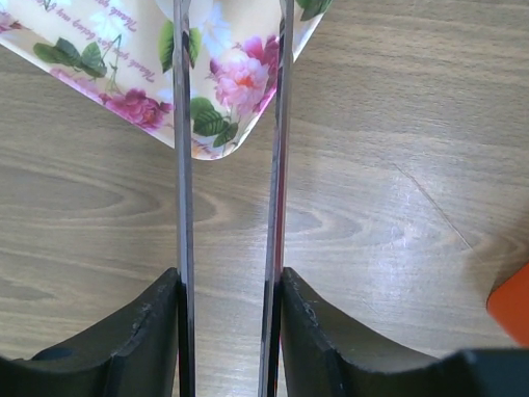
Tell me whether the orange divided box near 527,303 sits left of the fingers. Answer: nope
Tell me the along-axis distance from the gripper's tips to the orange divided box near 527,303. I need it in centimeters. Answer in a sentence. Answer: Counting only the direction the gripper points, the orange divided box near 527,303 is ahead of the jaw tips by 2.8 cm.
